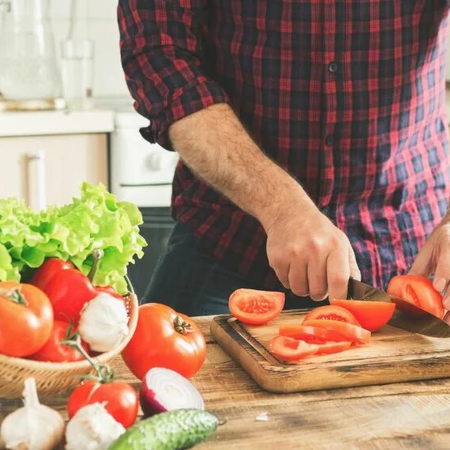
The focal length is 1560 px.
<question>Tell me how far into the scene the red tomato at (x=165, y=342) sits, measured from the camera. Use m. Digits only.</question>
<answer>1.59</answer>
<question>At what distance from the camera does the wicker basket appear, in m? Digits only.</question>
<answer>1.48</answer>
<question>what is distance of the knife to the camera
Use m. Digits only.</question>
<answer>1.78</answer>
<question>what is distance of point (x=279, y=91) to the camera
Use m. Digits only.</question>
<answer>2.08</answer>
